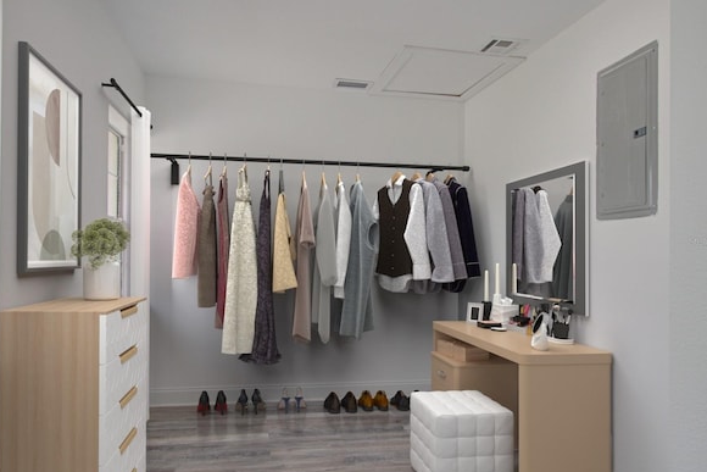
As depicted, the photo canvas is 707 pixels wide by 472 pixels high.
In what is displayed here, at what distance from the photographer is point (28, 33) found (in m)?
1.88

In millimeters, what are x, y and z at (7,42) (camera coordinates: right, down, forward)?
(-1143, -641, 1727)

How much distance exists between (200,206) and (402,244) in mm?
1540

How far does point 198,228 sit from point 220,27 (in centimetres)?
140

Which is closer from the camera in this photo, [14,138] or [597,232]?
[14,138]

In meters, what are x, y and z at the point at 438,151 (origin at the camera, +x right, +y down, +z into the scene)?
(0.72, -0.71, 4.48)

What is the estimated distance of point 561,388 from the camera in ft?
7.96

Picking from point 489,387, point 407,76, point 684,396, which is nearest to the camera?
point 684,396

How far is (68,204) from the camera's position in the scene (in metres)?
2.22

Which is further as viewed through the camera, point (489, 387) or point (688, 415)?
point (489, 387)

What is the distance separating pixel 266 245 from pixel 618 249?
7.32 ft

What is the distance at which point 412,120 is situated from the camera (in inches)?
175

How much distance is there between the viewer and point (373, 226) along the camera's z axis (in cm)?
395

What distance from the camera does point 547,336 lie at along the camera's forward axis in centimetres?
282

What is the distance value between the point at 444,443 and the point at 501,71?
8.23 feet

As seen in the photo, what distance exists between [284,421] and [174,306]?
3.97ft

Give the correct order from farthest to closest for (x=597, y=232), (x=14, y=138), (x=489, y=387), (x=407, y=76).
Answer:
(x=407, y=76)
(x=489, y=387)
(x=597, y=232)
(x=14, y=138)

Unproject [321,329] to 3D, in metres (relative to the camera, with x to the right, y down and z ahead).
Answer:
(-0.24, 0.69, 3.84)

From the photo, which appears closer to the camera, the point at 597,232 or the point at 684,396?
the point at 684,396

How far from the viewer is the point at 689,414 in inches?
87.0

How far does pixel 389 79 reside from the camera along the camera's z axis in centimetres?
395

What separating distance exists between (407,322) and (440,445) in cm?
191

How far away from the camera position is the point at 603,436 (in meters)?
2.46
